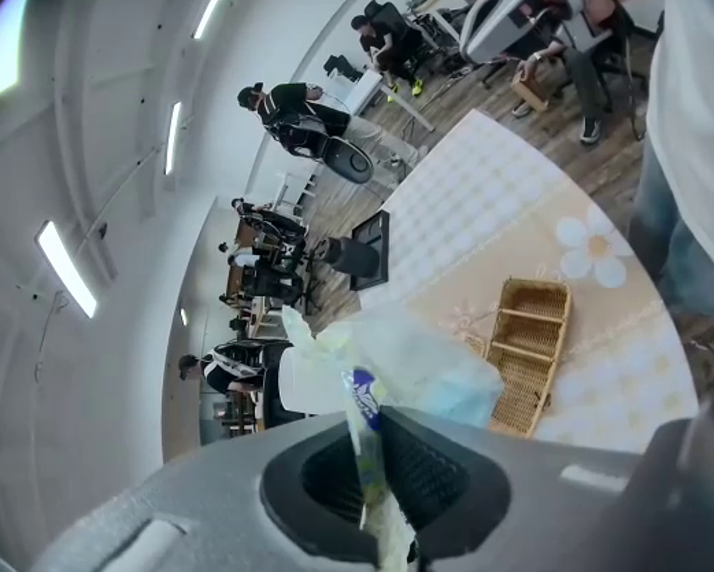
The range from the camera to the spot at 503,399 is 34.3 centimeters.
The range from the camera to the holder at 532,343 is 32.6 centimeters.
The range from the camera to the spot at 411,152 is 180.7 centimeters.
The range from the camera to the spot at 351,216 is 289.6 centimeters.
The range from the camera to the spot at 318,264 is 346.0 centimeters.
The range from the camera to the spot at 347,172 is 170.9 centimeters.
